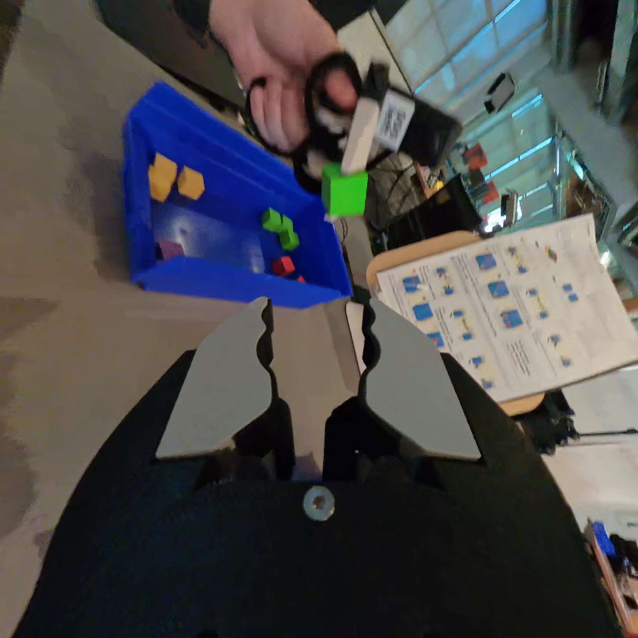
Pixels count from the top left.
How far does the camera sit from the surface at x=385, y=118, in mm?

265mm

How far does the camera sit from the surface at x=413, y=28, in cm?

416.4cm

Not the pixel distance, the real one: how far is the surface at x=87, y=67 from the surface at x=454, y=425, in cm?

54.8cm

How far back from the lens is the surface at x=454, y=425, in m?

0.069m

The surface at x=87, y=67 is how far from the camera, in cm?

33.9cm

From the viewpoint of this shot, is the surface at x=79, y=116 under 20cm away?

No

